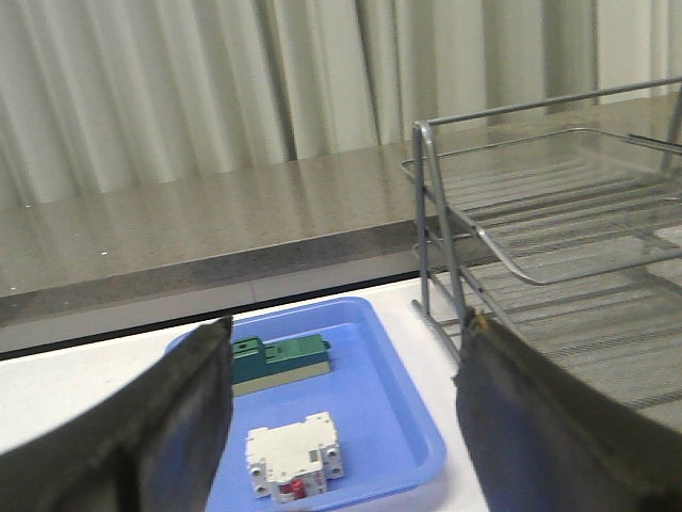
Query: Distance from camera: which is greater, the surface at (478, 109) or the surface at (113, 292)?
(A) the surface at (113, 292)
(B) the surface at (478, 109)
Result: B
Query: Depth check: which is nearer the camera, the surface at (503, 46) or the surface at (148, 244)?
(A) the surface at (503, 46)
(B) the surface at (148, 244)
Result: B
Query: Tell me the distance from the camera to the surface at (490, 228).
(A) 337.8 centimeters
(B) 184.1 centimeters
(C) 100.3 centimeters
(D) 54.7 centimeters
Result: D
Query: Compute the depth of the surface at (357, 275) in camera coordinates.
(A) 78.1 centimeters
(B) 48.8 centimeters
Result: A
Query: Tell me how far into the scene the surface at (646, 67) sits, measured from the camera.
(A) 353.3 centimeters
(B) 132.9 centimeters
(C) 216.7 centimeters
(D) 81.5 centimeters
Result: B
